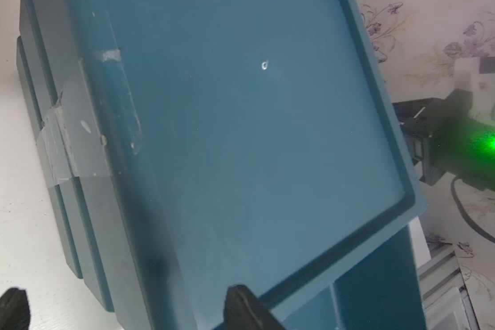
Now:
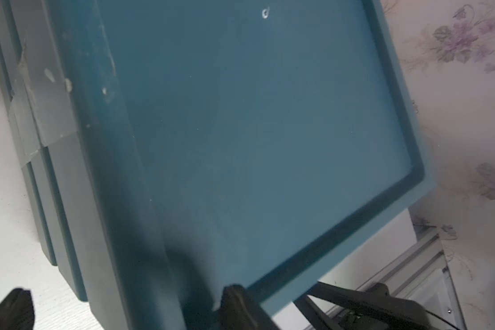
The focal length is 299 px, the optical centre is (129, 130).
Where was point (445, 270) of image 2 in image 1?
[462, 288]
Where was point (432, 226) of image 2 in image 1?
[447, 243]
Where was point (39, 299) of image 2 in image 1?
[51, 298]
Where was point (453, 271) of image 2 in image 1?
[471, 290]
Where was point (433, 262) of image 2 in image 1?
[449, 281]
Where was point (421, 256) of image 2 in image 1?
[434, 274]
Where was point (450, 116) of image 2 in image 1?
hidden
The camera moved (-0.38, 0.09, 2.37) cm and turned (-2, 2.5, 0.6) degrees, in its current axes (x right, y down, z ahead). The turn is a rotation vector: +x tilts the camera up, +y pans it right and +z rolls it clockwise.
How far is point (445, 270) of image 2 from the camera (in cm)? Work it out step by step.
Match in image 1: (462, 288)
Lens distortion: small, but non-square pixels can throw off triangulation
Depth ≈ 57.8 cm
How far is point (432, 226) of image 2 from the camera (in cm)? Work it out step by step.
Match in image 1: (447, 243)
Lens distortion: small, but non-square pixels can throw off triangulation
Depth ≈ 60.2 cm
